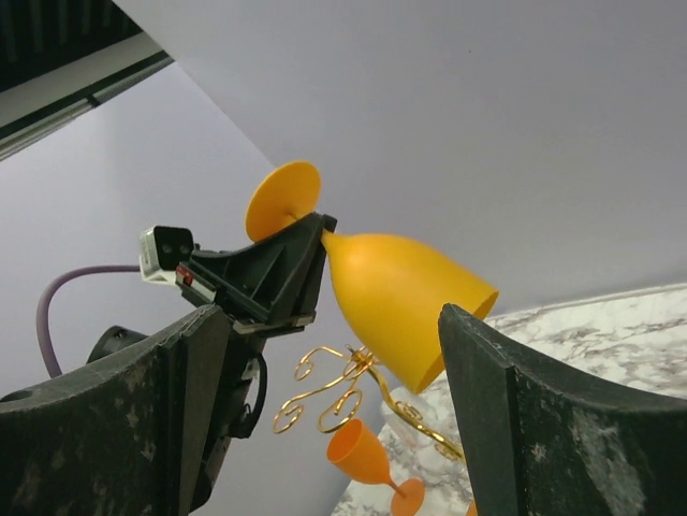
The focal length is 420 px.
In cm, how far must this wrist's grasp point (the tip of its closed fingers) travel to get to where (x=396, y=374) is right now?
11.7

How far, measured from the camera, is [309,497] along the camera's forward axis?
34.48 inches

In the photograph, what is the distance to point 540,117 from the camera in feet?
2.003

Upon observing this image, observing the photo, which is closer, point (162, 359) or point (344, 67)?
point (162, 359)

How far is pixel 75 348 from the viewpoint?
0.730 meters

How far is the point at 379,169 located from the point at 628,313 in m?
0.513

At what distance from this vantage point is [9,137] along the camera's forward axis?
220.7cm

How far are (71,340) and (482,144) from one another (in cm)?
78.1

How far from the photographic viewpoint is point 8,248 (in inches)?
28.30

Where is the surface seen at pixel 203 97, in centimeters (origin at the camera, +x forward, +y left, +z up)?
(98.5, 33.8, 38.5)

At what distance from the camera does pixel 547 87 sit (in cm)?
57.7

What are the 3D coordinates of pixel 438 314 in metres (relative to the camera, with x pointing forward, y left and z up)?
(0.226, -0.049, -0.029)

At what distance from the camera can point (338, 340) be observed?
1.006 m

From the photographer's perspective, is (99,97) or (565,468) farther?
(99,97)

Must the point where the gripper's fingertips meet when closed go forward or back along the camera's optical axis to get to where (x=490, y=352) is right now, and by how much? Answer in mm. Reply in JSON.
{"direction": "back", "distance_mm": 52}

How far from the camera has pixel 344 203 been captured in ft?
3.289

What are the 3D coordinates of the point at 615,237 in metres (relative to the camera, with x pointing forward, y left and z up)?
(0.679, -0.438, 0.039)

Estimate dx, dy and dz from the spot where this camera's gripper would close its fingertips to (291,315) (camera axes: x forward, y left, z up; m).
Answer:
(0.168, 0.036, -0.021)

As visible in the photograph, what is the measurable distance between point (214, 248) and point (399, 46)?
54.4cm

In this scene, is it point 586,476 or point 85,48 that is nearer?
point 586,476

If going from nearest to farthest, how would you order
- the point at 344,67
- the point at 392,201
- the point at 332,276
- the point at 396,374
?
the point at 396,374 → the point at 332,276 → the point at 344,67 → the point at 392,201

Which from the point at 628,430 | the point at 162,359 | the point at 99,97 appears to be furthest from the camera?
the point at 99,97

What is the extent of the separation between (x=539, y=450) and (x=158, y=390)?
80mm

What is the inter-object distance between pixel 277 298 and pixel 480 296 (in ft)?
0.451

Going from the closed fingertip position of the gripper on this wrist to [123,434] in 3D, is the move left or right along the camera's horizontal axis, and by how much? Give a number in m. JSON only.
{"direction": "left", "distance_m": 0.038}

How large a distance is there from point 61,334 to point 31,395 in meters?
0.792

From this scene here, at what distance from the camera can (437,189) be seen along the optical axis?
2.671ft
